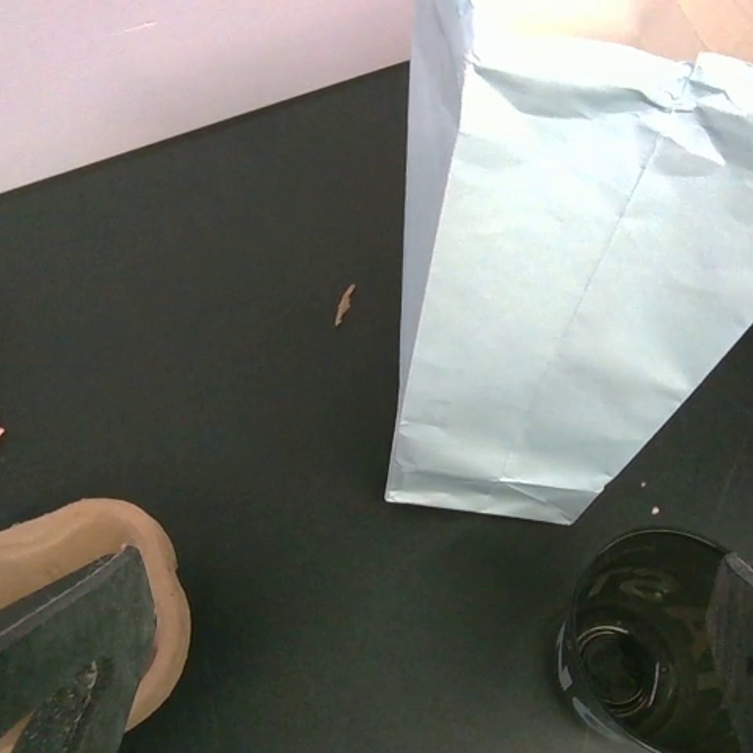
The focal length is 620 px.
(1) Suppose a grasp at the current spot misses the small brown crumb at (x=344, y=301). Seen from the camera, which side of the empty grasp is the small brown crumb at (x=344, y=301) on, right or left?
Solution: left
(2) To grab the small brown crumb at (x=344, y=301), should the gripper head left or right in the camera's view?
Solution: left
